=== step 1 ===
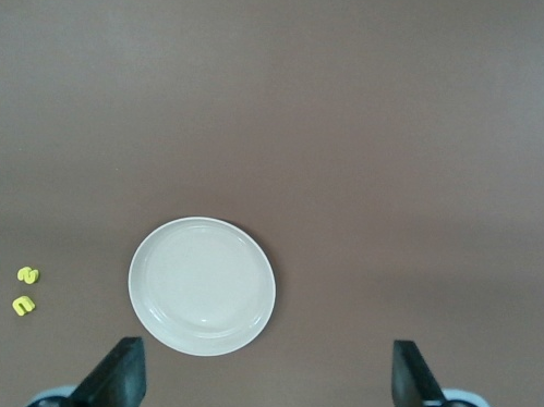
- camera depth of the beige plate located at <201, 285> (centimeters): 59.6
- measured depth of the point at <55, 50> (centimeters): 55.2
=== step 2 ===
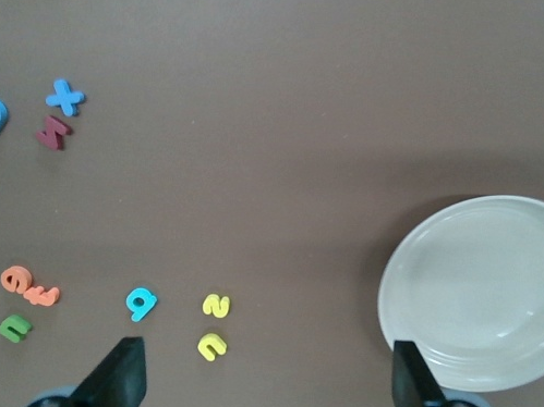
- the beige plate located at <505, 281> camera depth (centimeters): 37.9
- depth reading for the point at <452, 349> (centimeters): 40.5
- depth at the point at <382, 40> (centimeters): 33.4
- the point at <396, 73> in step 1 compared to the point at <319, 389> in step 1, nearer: point at <396, 73> in step 1
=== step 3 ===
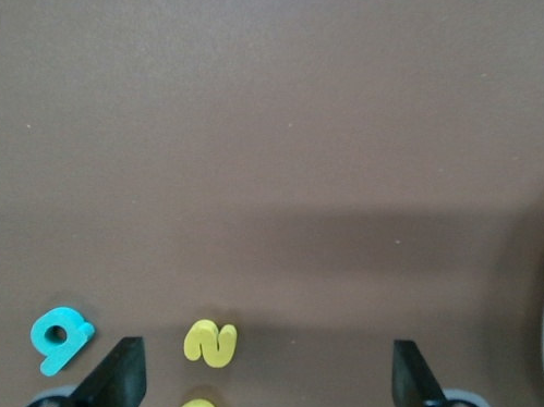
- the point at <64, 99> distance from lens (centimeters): 20.2
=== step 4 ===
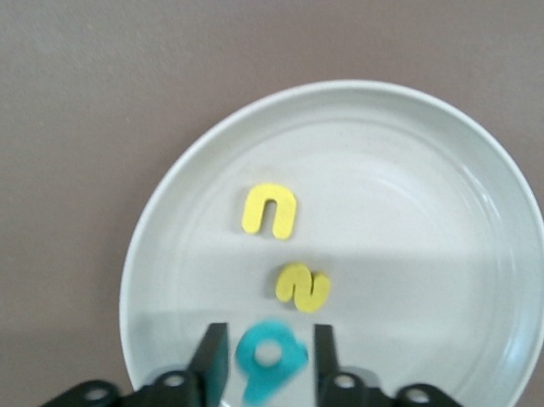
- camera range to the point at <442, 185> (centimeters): 20.2
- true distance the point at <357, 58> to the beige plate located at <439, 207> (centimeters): 8.4
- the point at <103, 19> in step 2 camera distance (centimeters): 35.1
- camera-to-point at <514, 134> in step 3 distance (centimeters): 18.9
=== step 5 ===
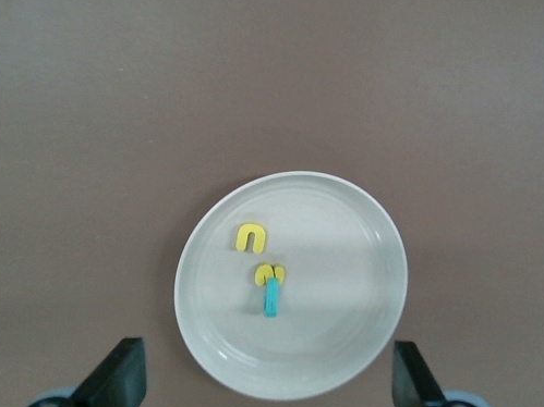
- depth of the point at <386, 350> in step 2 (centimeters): 41.8
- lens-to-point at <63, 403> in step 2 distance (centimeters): 11.1
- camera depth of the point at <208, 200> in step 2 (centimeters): 38.9
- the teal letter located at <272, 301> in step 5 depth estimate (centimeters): 35.2
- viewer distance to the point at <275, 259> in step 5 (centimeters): 36.5
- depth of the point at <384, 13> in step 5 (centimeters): 35.3
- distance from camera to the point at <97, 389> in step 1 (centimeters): 11.9
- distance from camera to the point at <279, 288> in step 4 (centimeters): 19.5
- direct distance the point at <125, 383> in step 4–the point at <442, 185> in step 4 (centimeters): 17.9
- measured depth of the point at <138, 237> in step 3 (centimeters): 21.1
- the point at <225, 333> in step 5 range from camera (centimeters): 36.6
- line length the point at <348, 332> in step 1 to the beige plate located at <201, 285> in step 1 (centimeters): 21.7
